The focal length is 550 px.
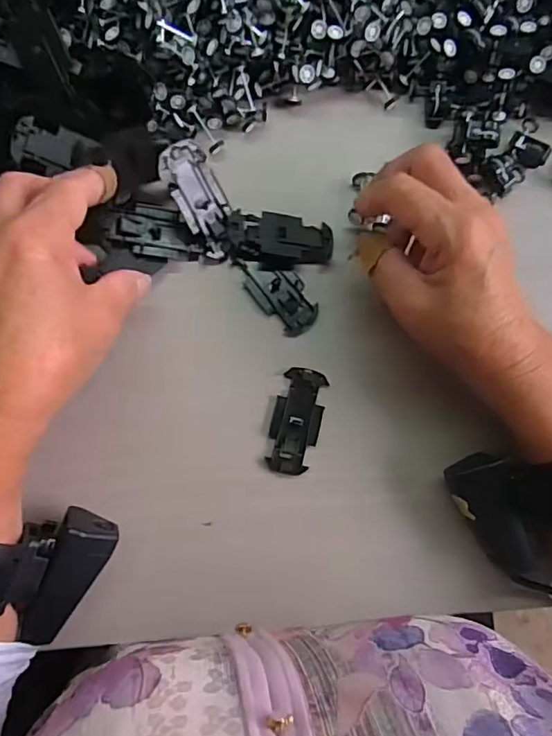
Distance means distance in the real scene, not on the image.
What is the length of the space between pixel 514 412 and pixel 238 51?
25.7cm

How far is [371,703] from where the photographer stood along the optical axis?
209mm

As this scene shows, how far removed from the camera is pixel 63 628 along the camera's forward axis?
0.951 feet

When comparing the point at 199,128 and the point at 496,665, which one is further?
the point at 199,128

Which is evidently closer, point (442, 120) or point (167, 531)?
point (167, 531)

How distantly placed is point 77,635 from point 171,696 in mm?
105

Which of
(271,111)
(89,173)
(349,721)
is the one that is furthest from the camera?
(271,111)

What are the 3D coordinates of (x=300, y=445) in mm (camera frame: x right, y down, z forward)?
(15, 48, 332)

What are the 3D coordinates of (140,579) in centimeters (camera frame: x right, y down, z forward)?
(-7.9, 12.4, 31.0)

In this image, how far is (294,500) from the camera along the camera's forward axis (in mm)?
328

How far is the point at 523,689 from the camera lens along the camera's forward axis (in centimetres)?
21.3

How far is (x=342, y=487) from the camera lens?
0.33 m

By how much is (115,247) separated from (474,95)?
0.795 feet

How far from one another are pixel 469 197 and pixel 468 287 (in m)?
0.05

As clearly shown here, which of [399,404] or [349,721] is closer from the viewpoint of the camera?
[349,721]

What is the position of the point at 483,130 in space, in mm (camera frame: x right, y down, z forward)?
(128, -143, 345)

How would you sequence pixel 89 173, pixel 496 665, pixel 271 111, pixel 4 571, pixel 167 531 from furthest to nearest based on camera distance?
pixel 271 111 > pixel 167 531 > pixel 89 173 > pixel 4 571 > pixel 496 665

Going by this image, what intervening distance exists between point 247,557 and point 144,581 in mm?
61

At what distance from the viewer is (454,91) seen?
1.191ft

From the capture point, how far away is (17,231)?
24.6 centimetres

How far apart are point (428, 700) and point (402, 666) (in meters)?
0.02

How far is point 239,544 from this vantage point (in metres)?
0.32

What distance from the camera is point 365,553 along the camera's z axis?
0.32 metres
